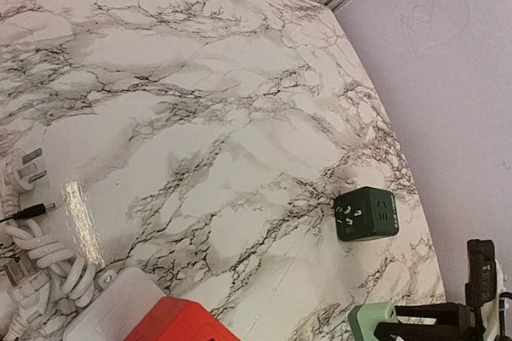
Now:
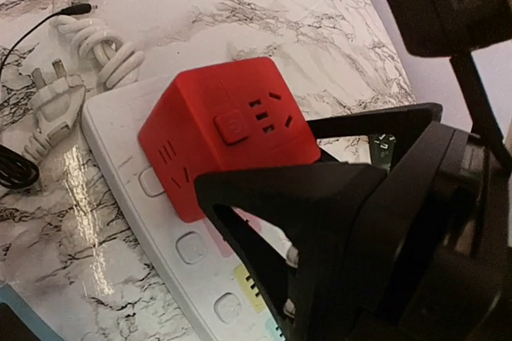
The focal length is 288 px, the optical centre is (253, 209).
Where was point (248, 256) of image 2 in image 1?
moved
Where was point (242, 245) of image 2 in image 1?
moved
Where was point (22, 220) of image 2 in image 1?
out of view
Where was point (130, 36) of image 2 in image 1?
[69, 177]
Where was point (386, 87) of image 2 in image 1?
[359, 137]
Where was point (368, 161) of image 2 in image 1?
[334, 237]
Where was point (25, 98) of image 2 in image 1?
out of view
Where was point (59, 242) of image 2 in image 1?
out of view
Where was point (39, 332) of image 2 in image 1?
out of view
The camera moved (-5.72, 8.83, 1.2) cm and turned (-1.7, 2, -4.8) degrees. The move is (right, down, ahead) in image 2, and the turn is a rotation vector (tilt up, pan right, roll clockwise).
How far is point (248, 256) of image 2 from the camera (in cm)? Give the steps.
Match in image 1: it moved, so can't triangulate
Depth by eye ~ 10.3 cm
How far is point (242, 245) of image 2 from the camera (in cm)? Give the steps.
Match in image 1: it moved, so can't triangulate
Depth by eye ~ 10.5 cm
